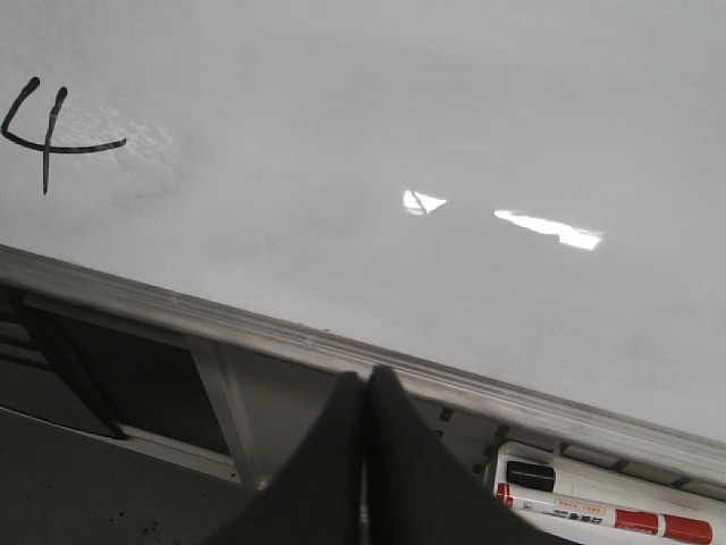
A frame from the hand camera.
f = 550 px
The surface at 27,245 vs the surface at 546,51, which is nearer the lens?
surface at 546,51
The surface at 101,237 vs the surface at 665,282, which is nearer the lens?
surface at 665,282
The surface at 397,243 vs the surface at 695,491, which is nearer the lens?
surface at 397,243
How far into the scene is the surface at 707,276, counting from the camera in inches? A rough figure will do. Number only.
9
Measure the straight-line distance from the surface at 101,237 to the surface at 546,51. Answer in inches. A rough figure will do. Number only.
9
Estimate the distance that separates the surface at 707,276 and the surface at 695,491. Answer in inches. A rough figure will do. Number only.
8
